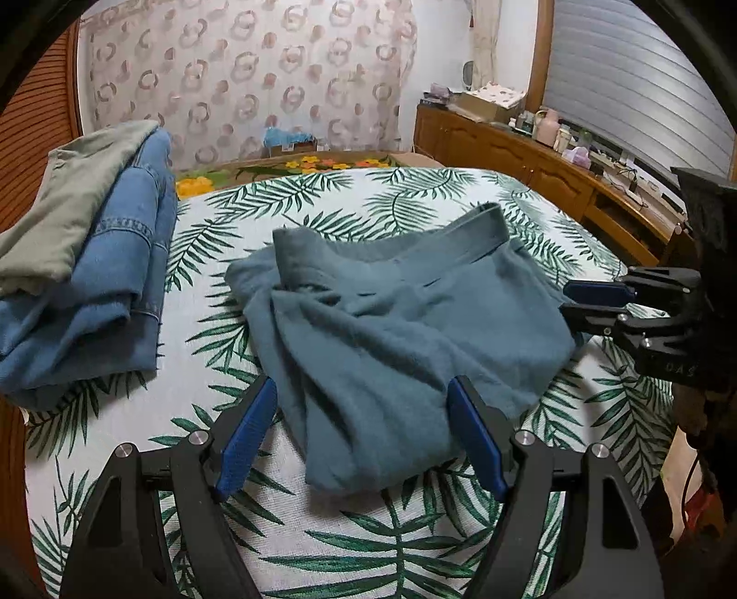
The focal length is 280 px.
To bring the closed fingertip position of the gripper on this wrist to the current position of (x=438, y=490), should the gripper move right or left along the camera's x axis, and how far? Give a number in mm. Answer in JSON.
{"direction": "right", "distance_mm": 35}

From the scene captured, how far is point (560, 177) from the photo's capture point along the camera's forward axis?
104.1 cm

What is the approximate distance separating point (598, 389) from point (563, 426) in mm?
52

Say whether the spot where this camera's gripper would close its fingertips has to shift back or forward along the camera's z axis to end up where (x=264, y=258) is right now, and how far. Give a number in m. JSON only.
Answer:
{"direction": "forward", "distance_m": 0.038}

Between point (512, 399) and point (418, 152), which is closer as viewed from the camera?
point (512, 399)

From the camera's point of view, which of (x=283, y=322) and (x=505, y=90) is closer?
(x=283, y=322)

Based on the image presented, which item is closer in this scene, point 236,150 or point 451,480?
point 451,480

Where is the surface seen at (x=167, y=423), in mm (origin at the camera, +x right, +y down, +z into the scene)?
(-102, 60, 115)

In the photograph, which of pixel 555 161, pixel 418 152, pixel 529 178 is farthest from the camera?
pixel 418 152

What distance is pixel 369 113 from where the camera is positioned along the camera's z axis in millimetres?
1720

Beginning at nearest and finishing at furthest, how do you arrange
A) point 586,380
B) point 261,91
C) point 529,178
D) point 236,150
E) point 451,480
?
point 451,480 < point 586,380 < point 529,178 < point 261,91 < point 236,150

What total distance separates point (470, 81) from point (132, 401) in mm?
2489

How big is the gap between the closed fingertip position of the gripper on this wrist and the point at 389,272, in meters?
0.070

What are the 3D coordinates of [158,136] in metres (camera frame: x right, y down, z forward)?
(-0.203, -0.174, 0.190)

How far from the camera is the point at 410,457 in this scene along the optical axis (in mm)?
95

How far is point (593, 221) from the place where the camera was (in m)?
0.949

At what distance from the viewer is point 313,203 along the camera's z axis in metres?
0.282

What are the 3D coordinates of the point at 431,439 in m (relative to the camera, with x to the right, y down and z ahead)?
(0.026, 0.049, 0.097)

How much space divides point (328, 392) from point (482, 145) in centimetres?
184.7

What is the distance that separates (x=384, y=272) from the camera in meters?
0.165

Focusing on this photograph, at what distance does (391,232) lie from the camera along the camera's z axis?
0.817ft

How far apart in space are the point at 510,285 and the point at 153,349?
228 millimetres

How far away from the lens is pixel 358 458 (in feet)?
0.302

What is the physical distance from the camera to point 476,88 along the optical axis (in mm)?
1466

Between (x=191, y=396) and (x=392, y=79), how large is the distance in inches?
88.82

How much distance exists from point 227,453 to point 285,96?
206.6 centimetres

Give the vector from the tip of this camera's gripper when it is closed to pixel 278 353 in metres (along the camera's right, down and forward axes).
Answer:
(-0.039, -0.014, 0.000)
